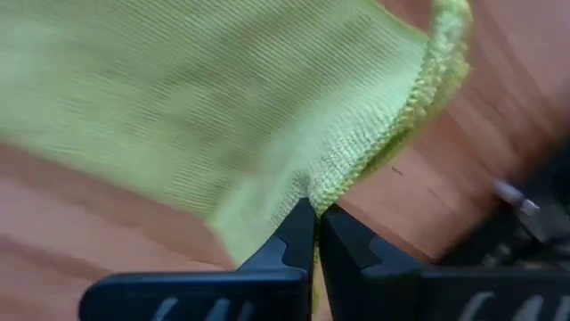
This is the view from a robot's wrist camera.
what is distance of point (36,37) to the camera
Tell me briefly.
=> From where the picture was taken, point (36,37) is about 12.4 centimetres away.
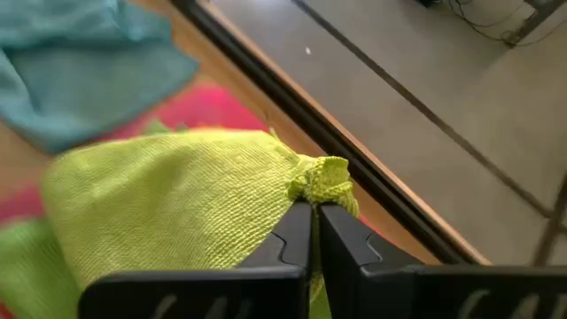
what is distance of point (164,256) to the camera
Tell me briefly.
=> From where the picture was taken, point (164,256) is about 13.2 centimetres away.
